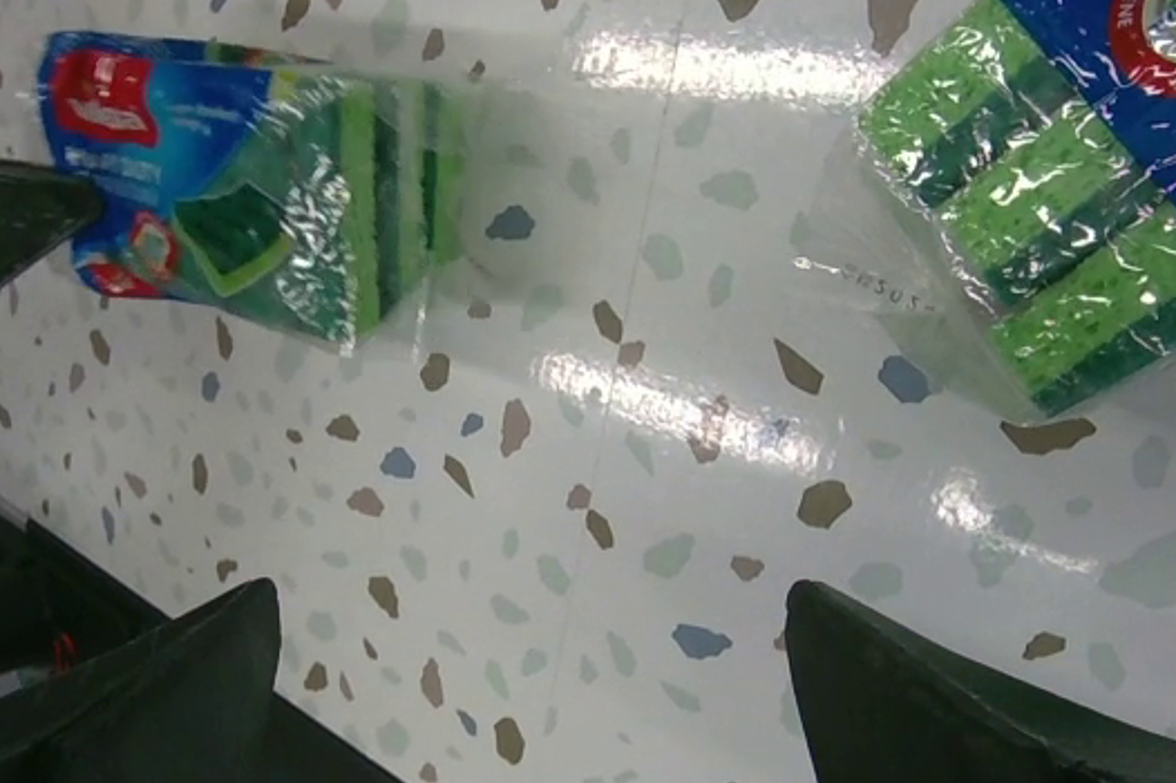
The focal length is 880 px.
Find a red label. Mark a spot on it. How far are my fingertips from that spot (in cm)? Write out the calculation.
Where the fingertips would meet: at (530, 602), depth: about 14.9 cm
Red label: at (101, 86), depth: about 26.3 cm
Ahead = object depth - fingertip depth = 26.3 - 14.9 = 11.4 cm
Right of the fingertips: about -13.1 cm
Down from the fingertips: about -14.2 cm
Straight-line distance = sqrt(ahead^2 + right^2 + down^2) = sqrt(11.4^2 + (-13.1)^2 + (-14.2)^2) = 22.4 cm
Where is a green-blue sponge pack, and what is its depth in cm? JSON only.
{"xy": [1060, 135], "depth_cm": 13.4}
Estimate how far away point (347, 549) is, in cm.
36.7
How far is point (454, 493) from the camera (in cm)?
32.4
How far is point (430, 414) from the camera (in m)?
0.323
